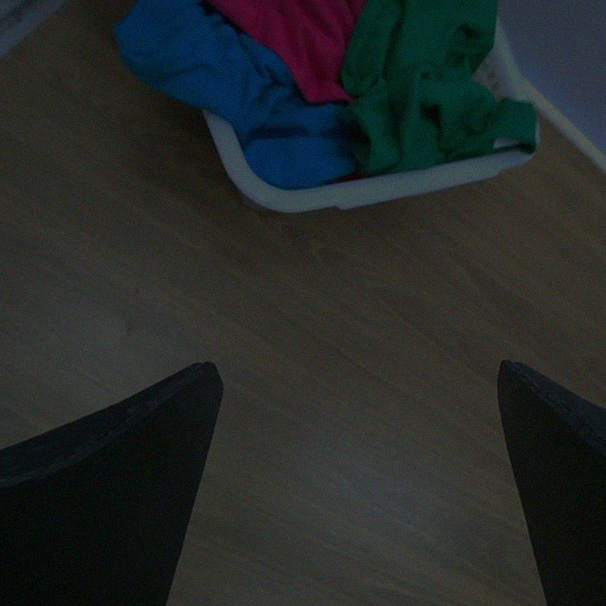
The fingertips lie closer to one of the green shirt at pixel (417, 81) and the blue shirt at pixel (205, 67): the blue shirt.
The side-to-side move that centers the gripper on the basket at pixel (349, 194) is 0.012m to the left.
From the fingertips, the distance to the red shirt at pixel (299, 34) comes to 0.263m.
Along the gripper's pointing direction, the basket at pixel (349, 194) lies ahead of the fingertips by 0.183m.
